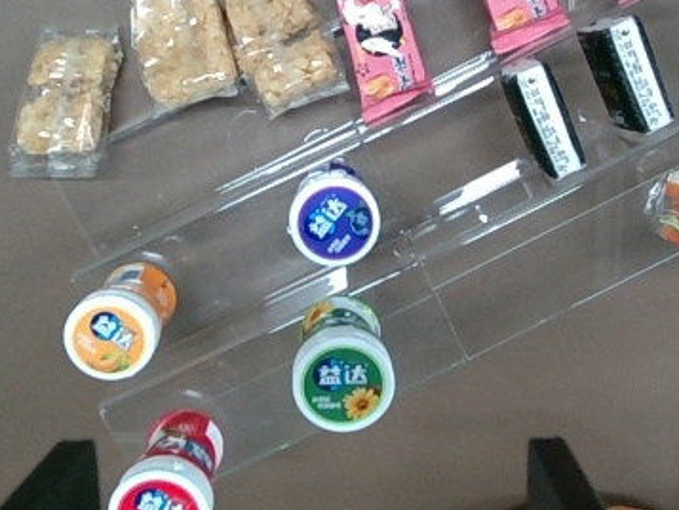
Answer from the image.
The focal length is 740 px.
The estimated depth of the spot at pixel x=607, y=149 from the camera is 19.8 inches.
The direct distance between the spot at pixel x=674, y=63 and the spot at pixel x=4, y=429 works out to 25.4 inches.
The spot at pixel x=2, y=183 has a depth from the camera of 23.7 inches.
Between the spot at pixel x=229, y=263 and the spot at pixel x=250, y=235, the distance is 1.2 inches.
The depth of the spot at pixel x=250, y=235 is 24.1 inches.
Seen from the camera, the spot at pixel x=674, y=63 lies at a depth of 22.8 inches.
The z-distance from the camera to the spot at pixel x=229, y=263 is 24.3 inches.
